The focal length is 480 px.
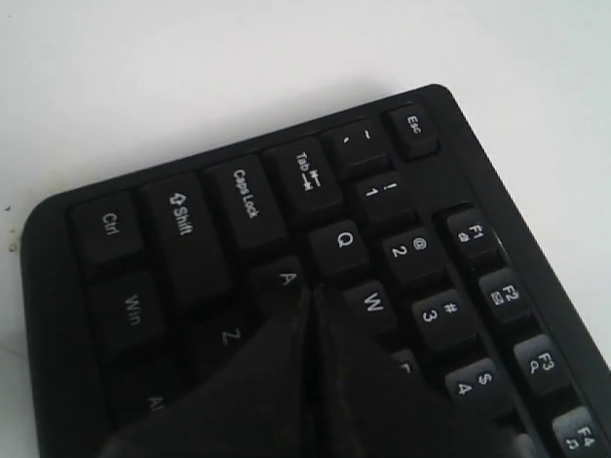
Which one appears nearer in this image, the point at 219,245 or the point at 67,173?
the point at 219,245

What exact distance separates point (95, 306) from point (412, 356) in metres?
0.08

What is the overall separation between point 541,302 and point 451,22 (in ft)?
0.39

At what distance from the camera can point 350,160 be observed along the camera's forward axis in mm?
143

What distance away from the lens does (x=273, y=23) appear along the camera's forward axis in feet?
0.61

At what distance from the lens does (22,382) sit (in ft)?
0.44

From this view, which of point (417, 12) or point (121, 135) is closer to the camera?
point (121, 135)

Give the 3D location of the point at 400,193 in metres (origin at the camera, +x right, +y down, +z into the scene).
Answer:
(0.028, -0.011, 0.141)

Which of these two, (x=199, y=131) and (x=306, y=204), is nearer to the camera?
(x=306, y=204)

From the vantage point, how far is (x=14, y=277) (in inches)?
5.66

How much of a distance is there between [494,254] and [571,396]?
1.58 inches

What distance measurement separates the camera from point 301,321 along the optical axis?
97 mm

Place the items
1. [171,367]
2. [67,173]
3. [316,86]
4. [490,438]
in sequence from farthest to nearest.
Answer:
1. [316,86]
2. [67,173]
3. [171,367]
4. [490,438]

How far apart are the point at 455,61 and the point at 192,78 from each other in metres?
0.10

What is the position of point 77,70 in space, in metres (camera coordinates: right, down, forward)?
(-0.081, -0.056, 0.169)

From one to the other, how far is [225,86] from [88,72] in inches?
1.90

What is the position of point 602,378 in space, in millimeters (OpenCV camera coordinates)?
(79, 39, 130)

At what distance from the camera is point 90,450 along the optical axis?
4.61 inches

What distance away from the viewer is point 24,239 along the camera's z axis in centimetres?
13.5

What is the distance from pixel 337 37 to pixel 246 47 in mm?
36

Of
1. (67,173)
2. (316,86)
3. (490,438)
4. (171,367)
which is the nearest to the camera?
(490,438)

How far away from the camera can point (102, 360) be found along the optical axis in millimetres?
123

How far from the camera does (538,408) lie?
0.12 metres
